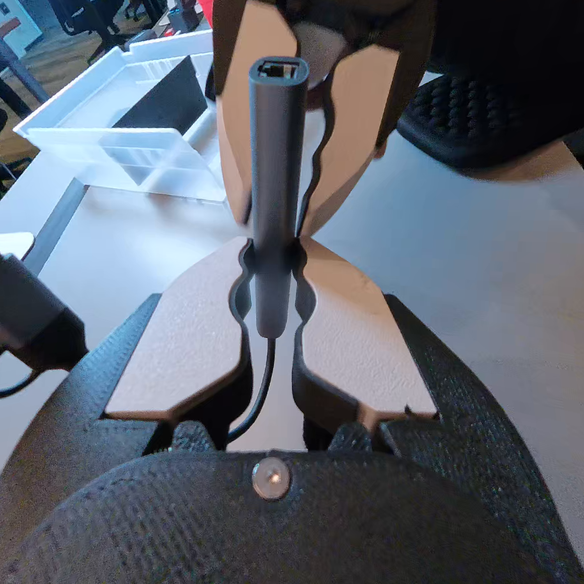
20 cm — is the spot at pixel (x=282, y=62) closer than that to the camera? Yes.
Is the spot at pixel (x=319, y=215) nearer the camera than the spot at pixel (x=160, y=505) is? No.
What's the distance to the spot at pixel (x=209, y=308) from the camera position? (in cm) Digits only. 8.9
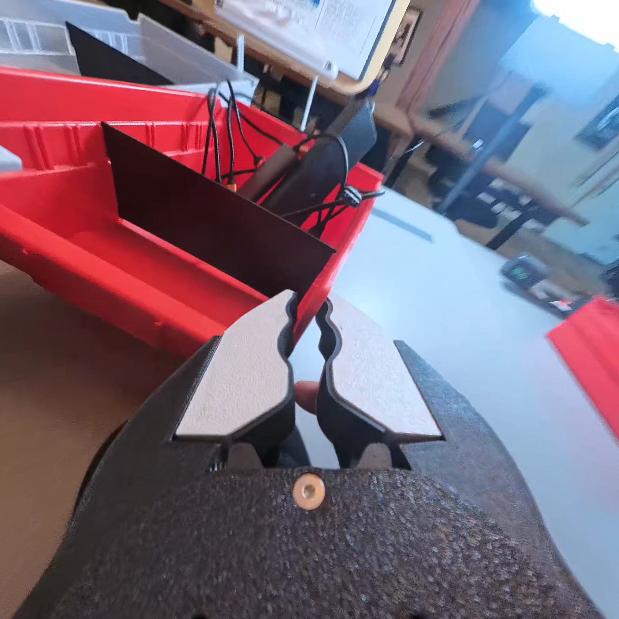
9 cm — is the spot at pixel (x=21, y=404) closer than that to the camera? No.
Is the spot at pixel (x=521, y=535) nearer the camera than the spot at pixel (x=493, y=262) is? Yes.
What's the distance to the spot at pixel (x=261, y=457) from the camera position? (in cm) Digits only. 16.3
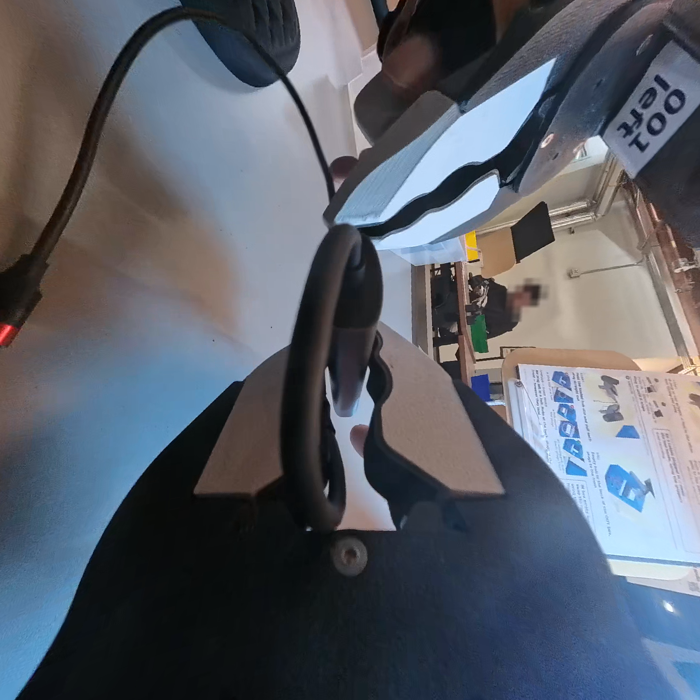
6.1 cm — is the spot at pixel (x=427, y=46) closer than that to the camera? No.
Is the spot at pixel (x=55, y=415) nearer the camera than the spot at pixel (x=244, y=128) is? Yes.
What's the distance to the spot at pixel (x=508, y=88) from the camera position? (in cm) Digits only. 9.7
